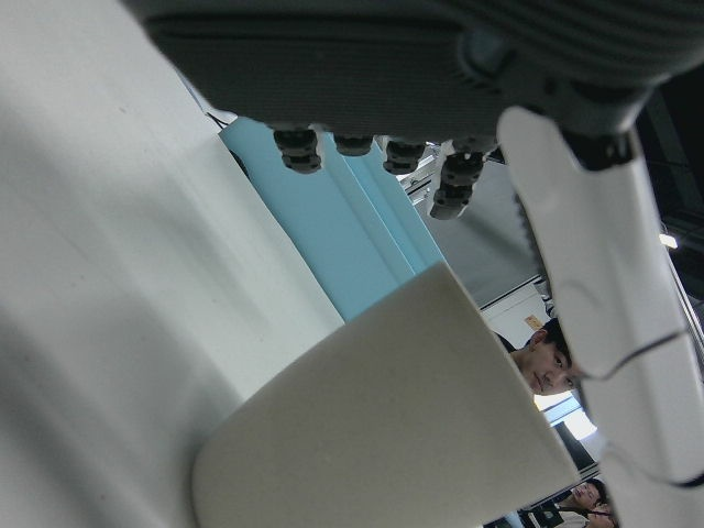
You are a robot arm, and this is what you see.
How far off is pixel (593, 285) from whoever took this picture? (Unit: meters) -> Close to 0.081 meters.
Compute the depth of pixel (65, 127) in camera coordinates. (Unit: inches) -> Looks like 8.5 inches.
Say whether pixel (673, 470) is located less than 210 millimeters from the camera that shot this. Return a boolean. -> True
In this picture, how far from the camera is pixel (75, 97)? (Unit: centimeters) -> The camera is 24.0 centimeters from pixel (75, 97).
